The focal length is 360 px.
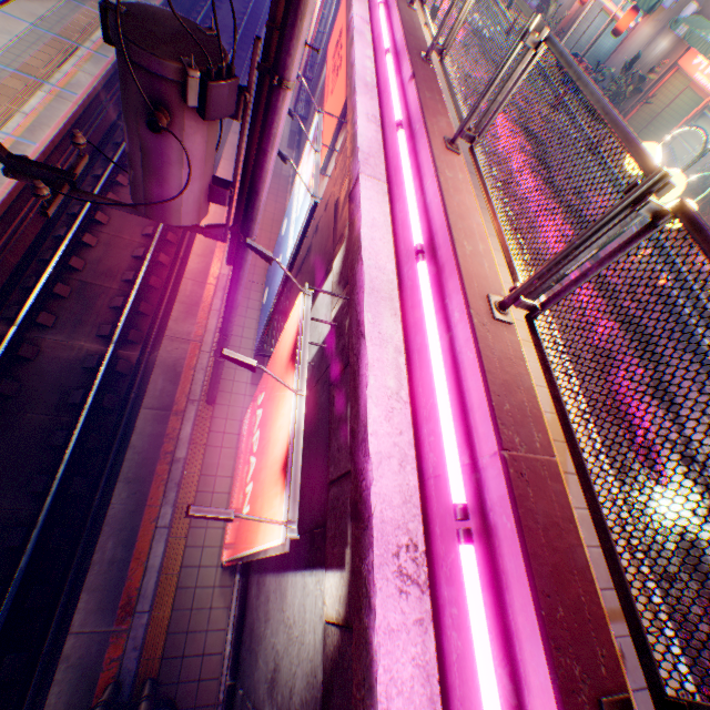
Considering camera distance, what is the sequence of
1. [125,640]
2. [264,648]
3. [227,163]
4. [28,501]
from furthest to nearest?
[227,163] → [28,501] → [125,640] → [264,648]

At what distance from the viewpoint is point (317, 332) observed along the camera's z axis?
5848 millimetres

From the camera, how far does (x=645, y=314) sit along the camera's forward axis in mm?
7285

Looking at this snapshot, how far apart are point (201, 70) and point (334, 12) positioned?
15.0m

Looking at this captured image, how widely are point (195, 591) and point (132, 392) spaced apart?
16.2ft

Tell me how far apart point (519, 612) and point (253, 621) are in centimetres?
570

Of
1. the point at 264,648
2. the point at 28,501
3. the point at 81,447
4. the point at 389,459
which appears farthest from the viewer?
the point at 81,447

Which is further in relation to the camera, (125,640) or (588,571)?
(125,640)

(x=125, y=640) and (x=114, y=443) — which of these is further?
(x=114, y=443)

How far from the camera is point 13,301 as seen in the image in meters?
9.15

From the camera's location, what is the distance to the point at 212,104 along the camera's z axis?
2.89 meters

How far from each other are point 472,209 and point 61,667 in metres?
9.03

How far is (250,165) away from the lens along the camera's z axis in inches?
150

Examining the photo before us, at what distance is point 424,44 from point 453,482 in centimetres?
717

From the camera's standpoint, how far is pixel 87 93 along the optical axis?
39.7 ft

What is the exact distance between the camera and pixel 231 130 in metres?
15.6

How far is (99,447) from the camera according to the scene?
8.29m

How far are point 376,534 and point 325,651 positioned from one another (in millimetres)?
1583

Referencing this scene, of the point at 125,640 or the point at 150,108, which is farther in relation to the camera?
the point at 125,640

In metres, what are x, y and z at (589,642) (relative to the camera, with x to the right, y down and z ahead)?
(1.20, 1.47, 1.82)

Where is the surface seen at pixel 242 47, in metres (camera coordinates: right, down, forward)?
(-6.45, -17.63, 20.33)

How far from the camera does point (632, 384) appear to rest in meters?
5.70

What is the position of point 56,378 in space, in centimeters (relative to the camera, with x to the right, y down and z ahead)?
(-731, 58, 868)
